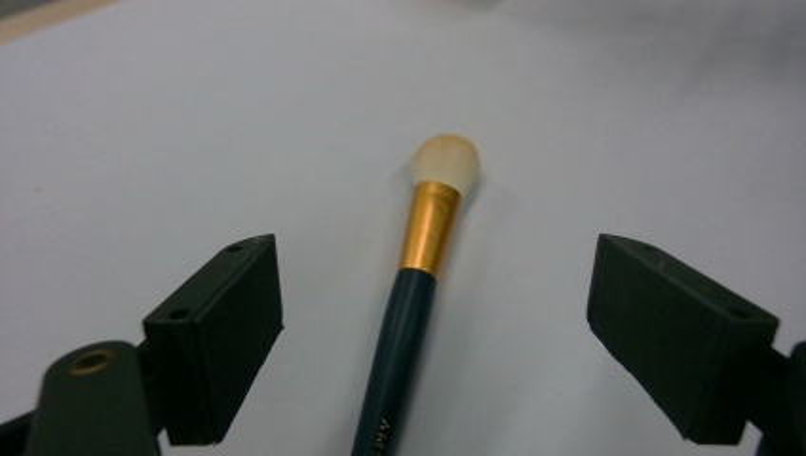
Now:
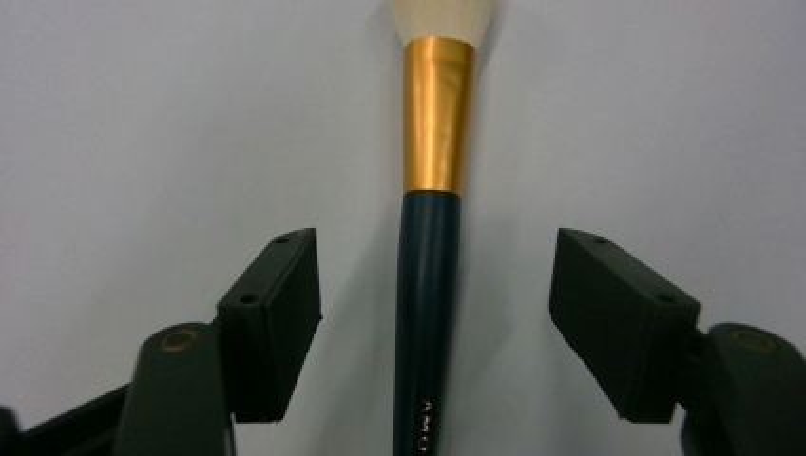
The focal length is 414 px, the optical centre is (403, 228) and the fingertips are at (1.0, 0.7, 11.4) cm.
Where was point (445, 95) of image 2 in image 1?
[437, 215]
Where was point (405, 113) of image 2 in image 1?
[408, 223]
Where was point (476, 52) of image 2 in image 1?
[461, 198]
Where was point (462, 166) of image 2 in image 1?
[441, 262]
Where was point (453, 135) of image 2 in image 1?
[438, 239]
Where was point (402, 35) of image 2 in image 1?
[414, 180]
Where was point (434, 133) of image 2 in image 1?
[426, 235]
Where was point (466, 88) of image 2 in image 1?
[452, 214]
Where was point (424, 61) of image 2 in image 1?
[427, 194]
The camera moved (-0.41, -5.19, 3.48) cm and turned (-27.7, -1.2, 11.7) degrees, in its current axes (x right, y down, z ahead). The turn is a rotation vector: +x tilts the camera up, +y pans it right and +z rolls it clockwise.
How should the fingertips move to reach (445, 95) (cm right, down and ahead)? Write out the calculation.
In image 1: (437, 215)
Lens distortion: small
With the camera's turn undone = (437, 215) rotated by (27.7, 1.2, -11.7) degrees = (425, -14)
Parallax in y = -14 - 95 = -109 px
Pixels from centre = -14 - 228 = -242 px
Depth = (focal length · move down - pixels from centre · move ahead) / parallax = (414 · (-5.19) - (-242) · 3.48) / (-109) = (-2148.66 - (-842.16)) / (-109) = -1306.5 / (-109) = 12.0 cm
Right of the camera = (x - centre x) · depth / focal length = (445 - 403) · 12.0 / 414 = 1.2 cm
Down from the camera = (y - centre y) · depth / focal length = (95 - 228) · 12.0 / 414 = -3.9 cm
Offset = (right, down, depth) - fingertips = (1.2, -3.9, 12.0) - (1.0, 0.7, 11.4) = (0.2, -4.6, 0.6) cm
Would the fingertips close on that exact spot? no
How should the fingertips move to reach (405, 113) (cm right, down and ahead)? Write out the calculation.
In image 1: (408, 223)
Lens distortion: small
With the camera's turn undone = (408, 223) rotated by (27.7, 1.2, -11.7) degrees = (394, 4)
Parallax in y = 4 - 113 = -109 px
Pixels from centre = 4 - 228 = -224 px
Depth = (focal length · move down - pixels from centre · move ahead) / parallax = (414 · (-5.19) - (-224) · 3.48) / (-109) = (-2148.66 - (-779.52)) / (-109) = -1369.14 / (-109) = 12.6 cm
Right of the camera = (x - centre x) · depth / focal length = (405 - 403) · 12.6 / 414 = 0.1 cm
Down from the camera = (y - centre y) · depth / focal length = (113 - 228) · 12.6 / 414 = -3.5 cm
Offset = (right, down, depth) - fingertips = (0.1, -3.5, 12.6) - (1.0, 0.7, 11.4) = (-0.9, -4.2, 1.2) cm
Would the fingertips close on that exact spot? no
